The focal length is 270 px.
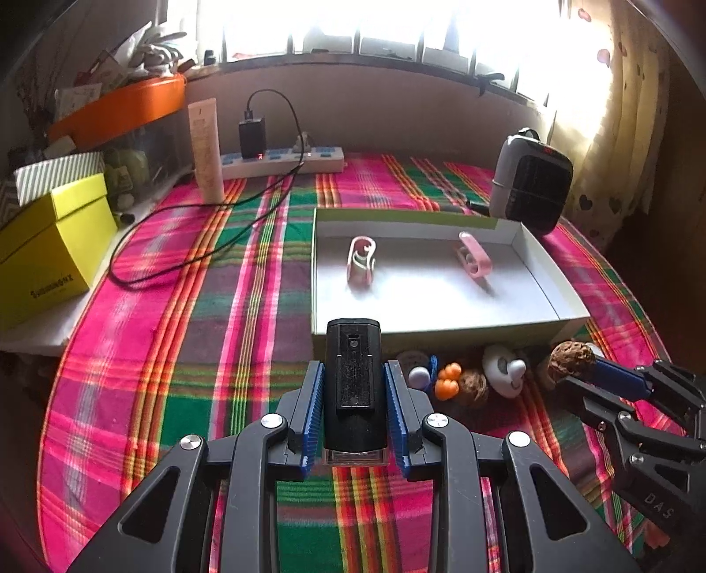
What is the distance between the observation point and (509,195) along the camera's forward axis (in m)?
0.285

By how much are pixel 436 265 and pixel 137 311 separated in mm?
288

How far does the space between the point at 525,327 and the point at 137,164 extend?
0.564 metres

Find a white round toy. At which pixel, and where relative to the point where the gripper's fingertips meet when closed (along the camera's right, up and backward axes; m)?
[503, 368], offset (0.098, -0.010, -0.023)

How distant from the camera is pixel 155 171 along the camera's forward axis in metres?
0.366

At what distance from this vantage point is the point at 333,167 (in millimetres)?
397

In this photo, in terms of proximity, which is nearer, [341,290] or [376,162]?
[341,290]

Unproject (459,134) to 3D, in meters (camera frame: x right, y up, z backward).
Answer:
(0.253, 0.394, -0.526)

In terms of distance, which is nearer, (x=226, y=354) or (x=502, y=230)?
(x=226, y=354)

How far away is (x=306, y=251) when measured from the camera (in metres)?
0.254

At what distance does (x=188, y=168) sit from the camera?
1.442 ft

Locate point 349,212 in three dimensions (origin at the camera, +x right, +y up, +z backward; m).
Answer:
(-0.003, 0.084, -0.252)

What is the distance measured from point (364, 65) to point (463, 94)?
0.236 meters

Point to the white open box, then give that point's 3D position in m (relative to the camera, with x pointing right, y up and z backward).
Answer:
[441, 329], at (0.053, -0.018, -0.156)

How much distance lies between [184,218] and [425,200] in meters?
0.331

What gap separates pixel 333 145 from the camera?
52.2cm

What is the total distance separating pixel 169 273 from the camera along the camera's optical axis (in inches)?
8.91

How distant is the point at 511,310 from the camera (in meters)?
0.220

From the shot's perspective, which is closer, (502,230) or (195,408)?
(195,408)
